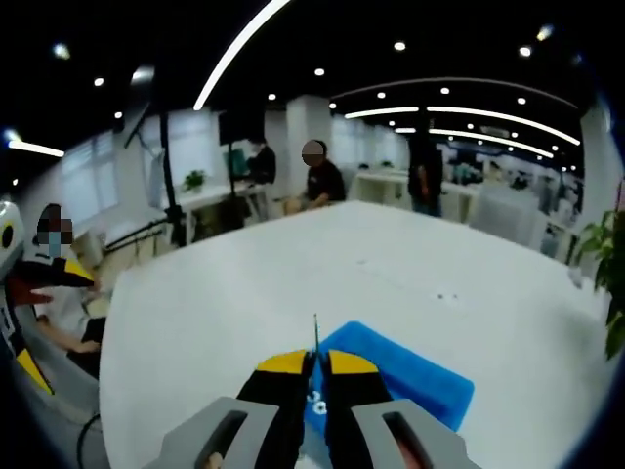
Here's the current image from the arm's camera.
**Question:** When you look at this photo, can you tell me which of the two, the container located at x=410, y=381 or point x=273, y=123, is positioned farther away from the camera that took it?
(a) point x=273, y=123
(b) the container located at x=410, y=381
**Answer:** a

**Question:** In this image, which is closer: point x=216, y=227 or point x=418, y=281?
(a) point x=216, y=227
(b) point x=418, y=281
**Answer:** b

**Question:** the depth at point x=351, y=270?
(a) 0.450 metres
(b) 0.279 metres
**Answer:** a

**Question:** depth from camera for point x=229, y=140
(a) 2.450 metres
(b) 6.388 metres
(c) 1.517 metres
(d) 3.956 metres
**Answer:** c

